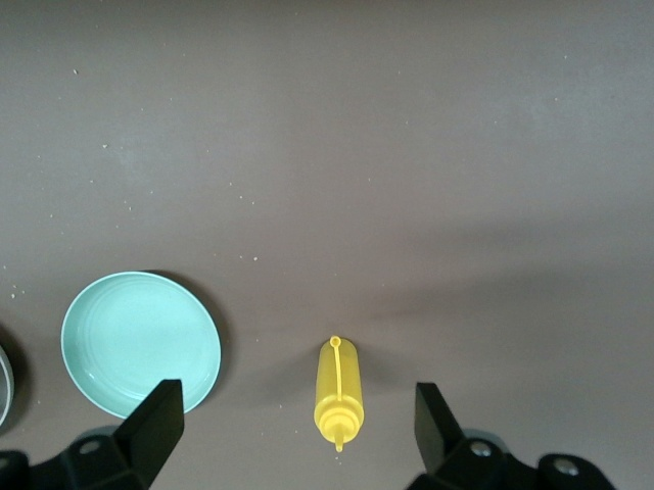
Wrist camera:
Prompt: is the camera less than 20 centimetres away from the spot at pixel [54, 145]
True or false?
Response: False

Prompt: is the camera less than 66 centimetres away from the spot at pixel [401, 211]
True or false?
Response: True

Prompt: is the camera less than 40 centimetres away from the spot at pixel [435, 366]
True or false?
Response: False

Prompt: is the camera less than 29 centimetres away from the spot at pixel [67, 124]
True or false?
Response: False

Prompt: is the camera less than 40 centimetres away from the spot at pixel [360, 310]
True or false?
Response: False

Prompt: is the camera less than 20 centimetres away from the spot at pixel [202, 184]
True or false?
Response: False

